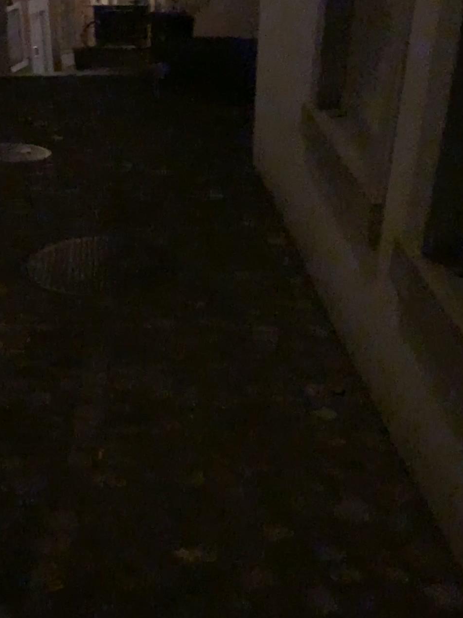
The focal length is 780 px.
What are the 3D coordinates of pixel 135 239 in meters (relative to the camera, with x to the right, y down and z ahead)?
(-0.48, -0.35, 3.92)

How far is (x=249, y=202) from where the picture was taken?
4.54 meters

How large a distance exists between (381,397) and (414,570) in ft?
2.24

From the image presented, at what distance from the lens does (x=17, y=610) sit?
1688 millimetres

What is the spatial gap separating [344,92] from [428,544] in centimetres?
185

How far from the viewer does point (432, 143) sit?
6.43 ft

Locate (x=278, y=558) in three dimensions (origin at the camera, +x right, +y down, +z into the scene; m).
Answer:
(0.11, 0.59, 1.86)

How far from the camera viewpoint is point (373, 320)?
2496 millimetres

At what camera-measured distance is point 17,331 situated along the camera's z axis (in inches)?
115

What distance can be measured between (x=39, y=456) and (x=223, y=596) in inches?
29.3

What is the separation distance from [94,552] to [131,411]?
2.13 feet

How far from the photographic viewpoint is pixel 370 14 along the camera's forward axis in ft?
9.20

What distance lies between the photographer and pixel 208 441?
232 centimetres

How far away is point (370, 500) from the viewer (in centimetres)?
208

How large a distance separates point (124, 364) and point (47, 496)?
2.50 ft

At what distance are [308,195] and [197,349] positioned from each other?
0.98 m

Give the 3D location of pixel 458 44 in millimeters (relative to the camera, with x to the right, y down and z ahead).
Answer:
(527, -615, 1864)

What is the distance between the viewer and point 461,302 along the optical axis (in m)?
1.85
